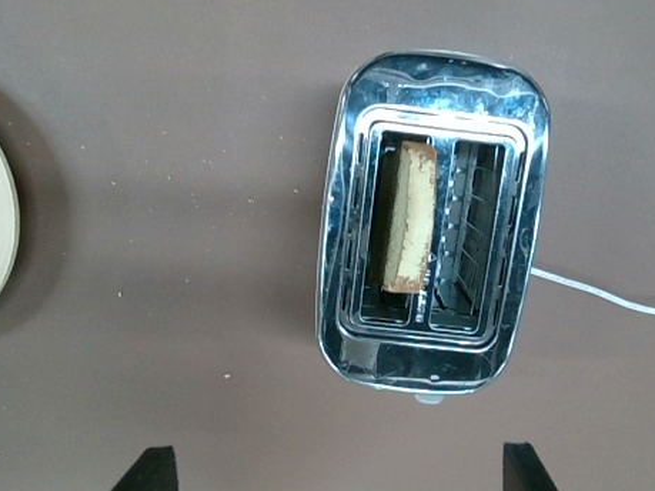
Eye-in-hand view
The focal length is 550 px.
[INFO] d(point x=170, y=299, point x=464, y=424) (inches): 13.7
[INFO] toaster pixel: x=467, y=244
